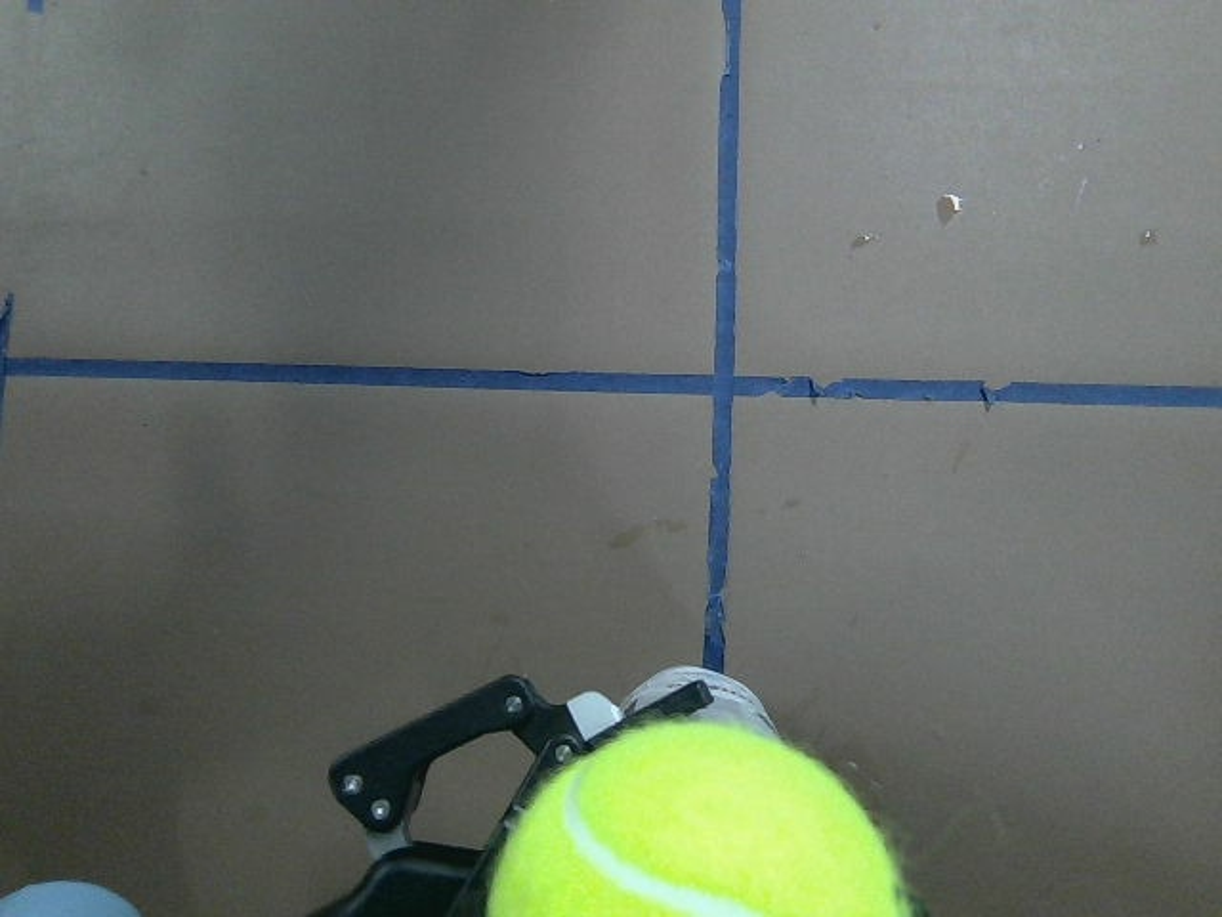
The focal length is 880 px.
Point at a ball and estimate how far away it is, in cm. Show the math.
Location: (690, 816)
Edge pixels: (522, 818), (869, 818)
Size in the image = 869 − 522 = 347 px
Actual size ≈ 5.8 cm
Depth = focal length × actual size / size in the image = 880 × 5.8 / 347 = 14.7 cm
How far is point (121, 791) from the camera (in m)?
0.458
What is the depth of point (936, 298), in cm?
43.4
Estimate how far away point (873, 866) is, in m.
0.138
